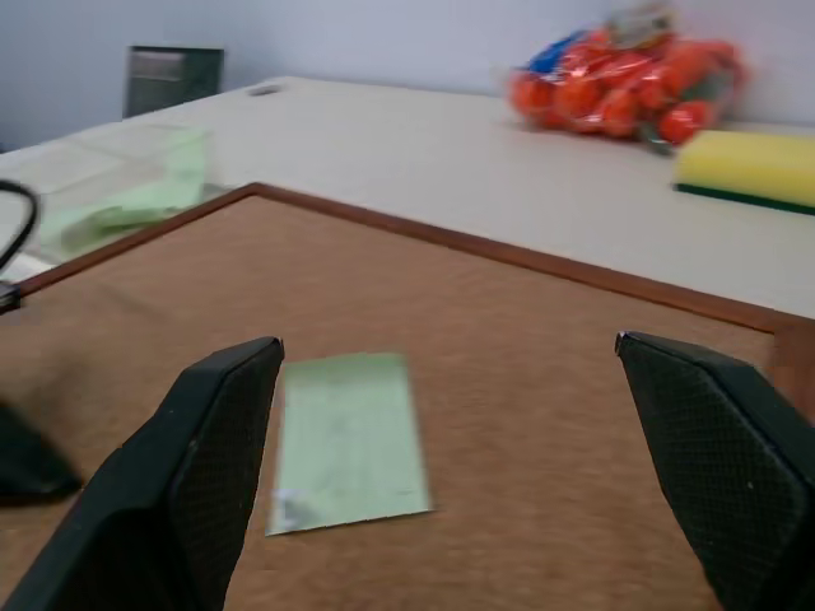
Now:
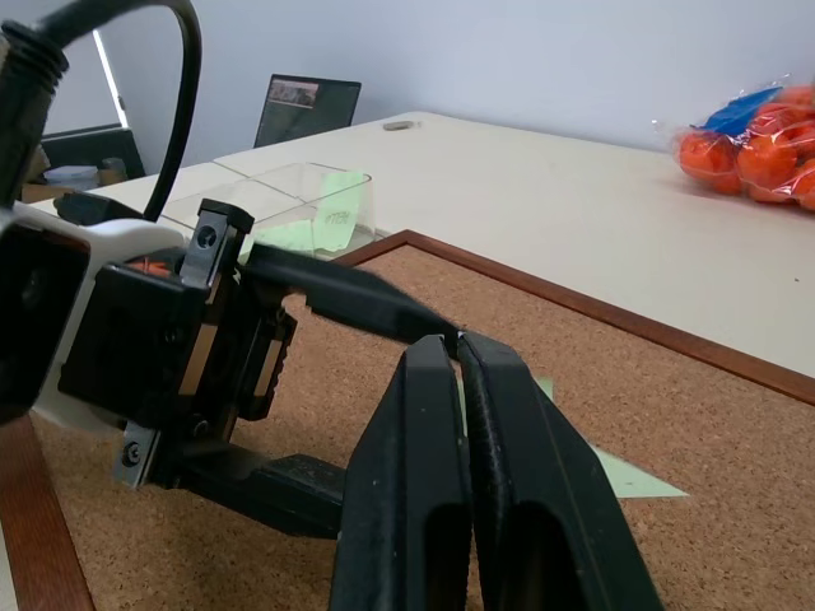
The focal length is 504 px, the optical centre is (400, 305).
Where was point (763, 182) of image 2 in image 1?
[576, 114]
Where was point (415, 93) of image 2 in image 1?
[281, 57]
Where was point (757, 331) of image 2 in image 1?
[548, 234]
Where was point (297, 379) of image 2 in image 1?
[129, 318]
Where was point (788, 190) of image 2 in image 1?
[597, 119]
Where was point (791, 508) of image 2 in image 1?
[529, 354]
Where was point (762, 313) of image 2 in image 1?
[556, 220]
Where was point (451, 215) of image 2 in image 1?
[303, 167]
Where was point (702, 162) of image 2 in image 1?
[525, 99]
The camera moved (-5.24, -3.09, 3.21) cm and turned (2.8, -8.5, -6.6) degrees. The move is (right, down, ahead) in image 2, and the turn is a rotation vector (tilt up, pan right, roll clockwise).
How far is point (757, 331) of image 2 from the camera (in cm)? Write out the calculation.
Same point in image 1: (548, 234)
Lens distortion: small
Without the rotation = (548, 234) rotated by (-2.8, 8.5, 6.6) degrees = (639, 278)
Disparity in x = 639 - 757 = -118 px
Pixels from centre = 639 - 400 = 239 px
Depth = (focal length × move right - pixels from centre × move ahead) / disparity = (504 × (-5.24) - 239 × 3.21) / (-118) = (-2640.96 - 767.19) / (-118) = -3408.15 / (-118) = 28.9 cm
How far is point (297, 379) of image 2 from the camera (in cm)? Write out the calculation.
Same point in image 1: (129, 318)
Lens distortion: small
Without the rotation = (129, 318) rotated by (-2.8, 8.5, 6.6) degrees = (217, 316)
Disparity in x = 217 - 297 = -80 px
Pixels from centre = 217 - 400 = -183 px
Depth = (focal length × move right - pixels from centre × move ahead) / disparity = (504 × (-5.24) - (-183) × 3.21) / (-80) = (-2640.96 - (-587.43)) / (-80) = -2053.53 / (-80) = 25.7 cm
